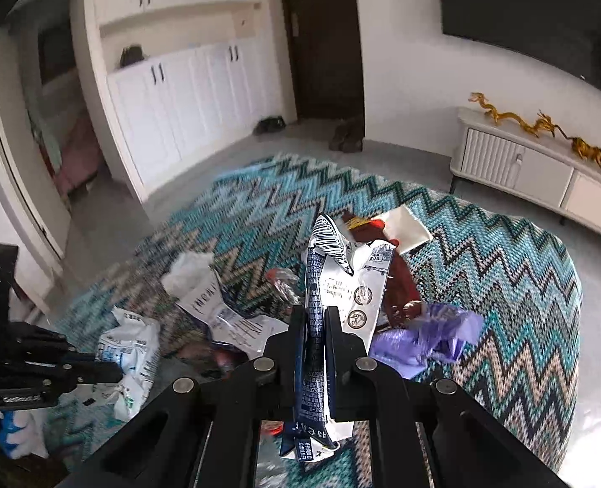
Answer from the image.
Q: What's the z-distance of the spot at 394,155 from the camera, in mm?
A: 1497
Q: From the camera's point of view, is the spot at 269,177 more than 300 mm away? (Y/N)
A: Y
Q: Next: depth of the spot at 304,88 minus depth of the spot at 386,63. Measure in mm.
A: 1063
